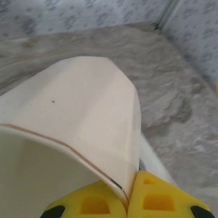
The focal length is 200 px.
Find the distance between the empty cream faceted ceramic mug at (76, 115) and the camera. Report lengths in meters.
From the lens, the empty cream faceted ceramic mug at (76, 115) is about 0.074 m away.

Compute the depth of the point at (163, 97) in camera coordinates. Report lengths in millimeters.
Measured from the camera, the point at (163, 97) is 589 mm away.

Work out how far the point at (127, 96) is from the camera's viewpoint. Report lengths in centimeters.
The estimated depth of the point at (127, 96) from the camera is 10.9 cm.

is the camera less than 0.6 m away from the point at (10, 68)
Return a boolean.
true

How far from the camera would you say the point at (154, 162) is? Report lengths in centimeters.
The estimated depth of the point at (154, 162) from the camera is 45.5 cm.

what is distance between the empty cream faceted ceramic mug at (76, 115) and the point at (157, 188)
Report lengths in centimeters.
Measured point to point, the empty cream faceted ceramic mug at (76, 115) and the point at (157, 188) are 4.1 cm apart.

